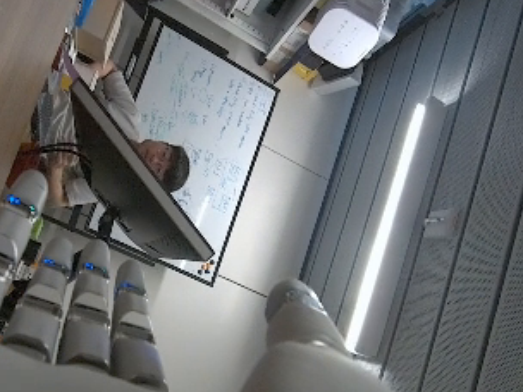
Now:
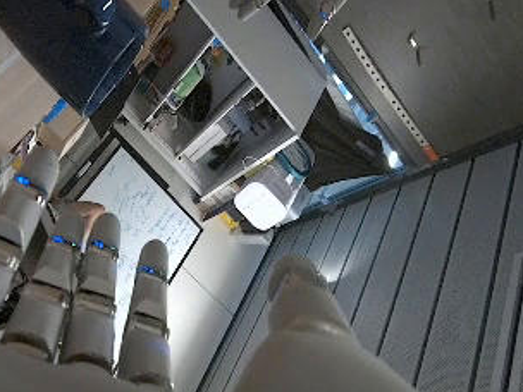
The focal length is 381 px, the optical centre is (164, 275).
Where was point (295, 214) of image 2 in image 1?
[389, 32]
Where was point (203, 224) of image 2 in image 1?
[277, 84]
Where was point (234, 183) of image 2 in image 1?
[305, 21]
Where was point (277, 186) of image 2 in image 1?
[362, 3]
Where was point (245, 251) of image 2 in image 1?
[330, 104]
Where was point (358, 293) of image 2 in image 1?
[492, 106]
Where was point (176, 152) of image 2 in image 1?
[226, 9]
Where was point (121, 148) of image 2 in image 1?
[164, 27]
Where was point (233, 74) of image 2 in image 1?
out of view
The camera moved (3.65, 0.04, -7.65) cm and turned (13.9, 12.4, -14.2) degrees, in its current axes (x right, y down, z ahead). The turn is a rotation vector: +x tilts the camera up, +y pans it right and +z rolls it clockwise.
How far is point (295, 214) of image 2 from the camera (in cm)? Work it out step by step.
Match in image 1: (389, 32)
Lens distortion: small, but non-square pixels can throw off triangulation
Depth by eye: about 246.4 cm
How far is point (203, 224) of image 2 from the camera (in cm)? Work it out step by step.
Match in image 1: (277, 84)
Lens distortion: small, but non-square pixels can throw off triangulation
Depth by eye: about 285.0 cm
